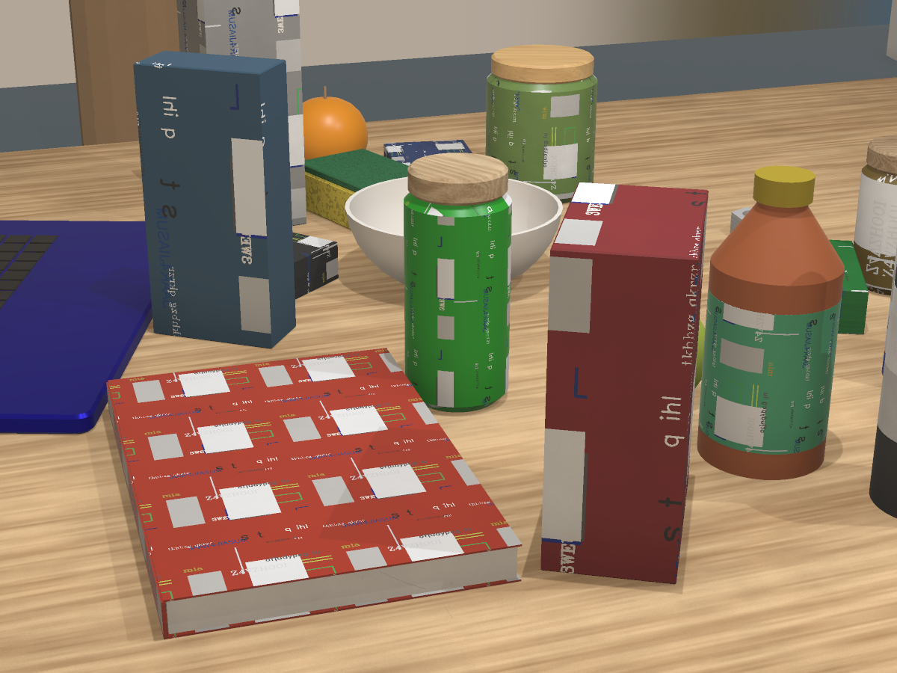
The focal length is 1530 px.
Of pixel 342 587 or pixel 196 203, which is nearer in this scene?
pixel 342 587

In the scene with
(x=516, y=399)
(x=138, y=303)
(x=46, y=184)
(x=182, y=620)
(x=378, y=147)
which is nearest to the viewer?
(x=182, y=620)

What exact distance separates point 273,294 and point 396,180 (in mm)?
197

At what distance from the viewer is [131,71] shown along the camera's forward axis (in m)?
3.303

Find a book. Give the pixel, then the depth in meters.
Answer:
(299, 492), 0.748 meters

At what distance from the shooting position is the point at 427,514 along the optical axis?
72.7 cm

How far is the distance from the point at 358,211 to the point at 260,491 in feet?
1.222

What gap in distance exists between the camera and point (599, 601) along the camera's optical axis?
694 mm

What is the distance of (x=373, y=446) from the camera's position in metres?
0.793

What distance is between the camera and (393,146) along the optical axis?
50.99 inches

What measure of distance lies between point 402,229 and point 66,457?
365 mm

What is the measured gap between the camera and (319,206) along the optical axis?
1202mm

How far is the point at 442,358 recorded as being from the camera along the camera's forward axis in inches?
33.83

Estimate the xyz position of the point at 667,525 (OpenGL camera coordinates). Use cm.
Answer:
(9.9, -8.6, -69.6)

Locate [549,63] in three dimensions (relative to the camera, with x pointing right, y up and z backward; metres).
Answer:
(0.079, 0.214, -1.201)

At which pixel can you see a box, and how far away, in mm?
(621, 380), 674 mm

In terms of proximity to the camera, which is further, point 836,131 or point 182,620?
point 836,131

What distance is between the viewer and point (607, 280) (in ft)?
2.157

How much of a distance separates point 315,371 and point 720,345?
0.235 metres
